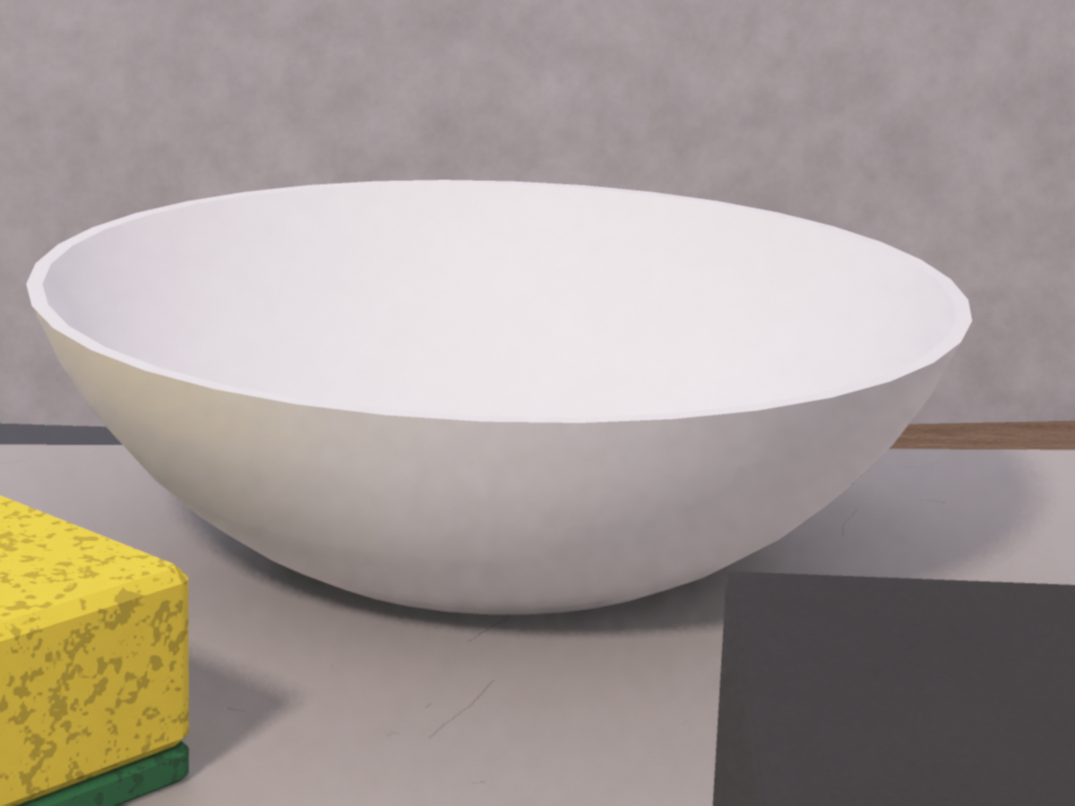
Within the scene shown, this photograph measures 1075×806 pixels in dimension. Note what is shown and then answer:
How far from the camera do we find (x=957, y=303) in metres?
0.53

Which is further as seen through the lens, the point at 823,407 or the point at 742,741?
the point at 823,407

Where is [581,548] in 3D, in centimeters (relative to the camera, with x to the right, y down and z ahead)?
(0.8, 2.5, 47.1)

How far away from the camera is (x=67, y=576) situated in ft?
1.37

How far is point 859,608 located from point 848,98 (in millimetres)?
2669

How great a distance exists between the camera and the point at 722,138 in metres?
2.96

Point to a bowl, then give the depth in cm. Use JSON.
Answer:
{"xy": [496, 345], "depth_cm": 60.8}

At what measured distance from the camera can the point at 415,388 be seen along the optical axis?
600 mm

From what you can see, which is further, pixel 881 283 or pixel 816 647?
pixel 881 283

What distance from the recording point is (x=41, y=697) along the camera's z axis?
0.41m

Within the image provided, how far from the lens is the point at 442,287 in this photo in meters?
0.61

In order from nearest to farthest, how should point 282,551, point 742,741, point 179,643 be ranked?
point 742,741, point 179,643, point 282,551

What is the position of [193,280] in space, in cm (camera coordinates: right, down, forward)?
(-7.5, -2.6, 58.2)

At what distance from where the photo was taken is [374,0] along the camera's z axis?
2.85 meters

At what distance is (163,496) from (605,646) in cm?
11.8

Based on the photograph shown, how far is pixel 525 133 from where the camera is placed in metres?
2.92

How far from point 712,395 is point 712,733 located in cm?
14.1

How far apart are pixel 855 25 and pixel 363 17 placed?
54.3cm
